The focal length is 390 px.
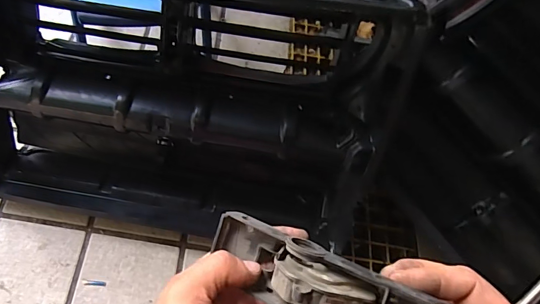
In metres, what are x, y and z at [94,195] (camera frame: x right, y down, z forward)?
(-0.400, 0.099, 0.835)

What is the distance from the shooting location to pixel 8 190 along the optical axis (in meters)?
0.799

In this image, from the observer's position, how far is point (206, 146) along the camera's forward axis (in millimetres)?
843

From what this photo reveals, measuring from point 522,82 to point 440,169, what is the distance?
0.815 feet

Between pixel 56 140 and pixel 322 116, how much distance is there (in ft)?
2.019

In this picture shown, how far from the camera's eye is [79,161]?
2.789 feet

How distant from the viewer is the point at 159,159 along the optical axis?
81.6 cm

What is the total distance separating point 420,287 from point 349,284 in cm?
4.2

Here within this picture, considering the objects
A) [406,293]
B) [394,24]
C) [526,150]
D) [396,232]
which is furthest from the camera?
[396,232]

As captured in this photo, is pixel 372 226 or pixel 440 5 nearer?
pixel 440 5

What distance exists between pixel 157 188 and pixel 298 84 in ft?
1.238

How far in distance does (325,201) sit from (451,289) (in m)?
0.606

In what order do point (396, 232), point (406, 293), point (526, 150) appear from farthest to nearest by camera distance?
1. point (396, 232)
2. point (526, 150)
3. point (406, 293)

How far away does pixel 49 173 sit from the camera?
0.837m

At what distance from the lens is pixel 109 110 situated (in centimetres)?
66.9

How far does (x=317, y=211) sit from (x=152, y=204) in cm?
36.3

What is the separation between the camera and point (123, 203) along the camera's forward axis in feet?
2.731

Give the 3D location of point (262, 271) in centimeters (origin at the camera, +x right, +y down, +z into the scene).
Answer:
(-0.8, 8.7, 30.0)

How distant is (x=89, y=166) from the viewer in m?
0.849

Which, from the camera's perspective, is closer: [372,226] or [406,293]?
[406,293]

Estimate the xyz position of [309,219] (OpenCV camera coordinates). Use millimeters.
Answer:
(78, 144, 898)

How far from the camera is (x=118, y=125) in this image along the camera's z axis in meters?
0.697

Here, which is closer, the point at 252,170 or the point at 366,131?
the point at 366,131
